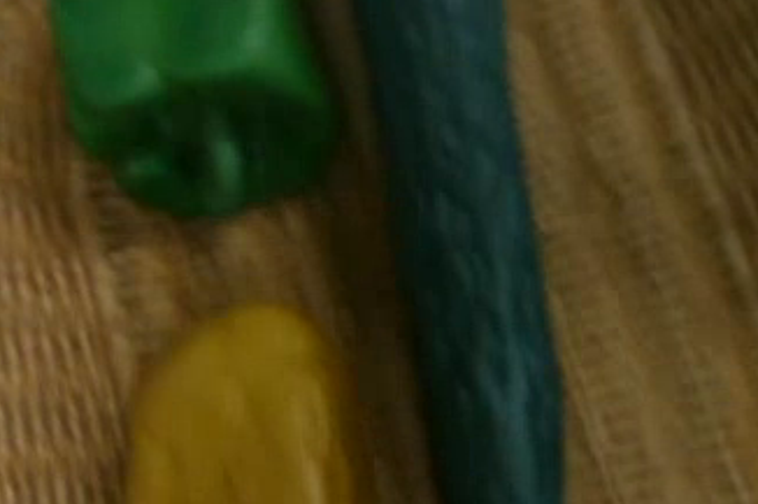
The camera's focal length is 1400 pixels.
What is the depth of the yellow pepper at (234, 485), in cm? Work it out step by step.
Physical span: about 5.3 cm
Edges: (125, 500), (354, 469)
Apparent span = sqrt((354 - 125)^2 + (500 - 469)^2) = 231 px
Depth = focal length * physical span / apparent span = 1400 * 5.3 / 231 = 32.1 cm
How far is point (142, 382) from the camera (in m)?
0.339
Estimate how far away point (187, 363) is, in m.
0.331
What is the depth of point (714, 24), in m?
0.375
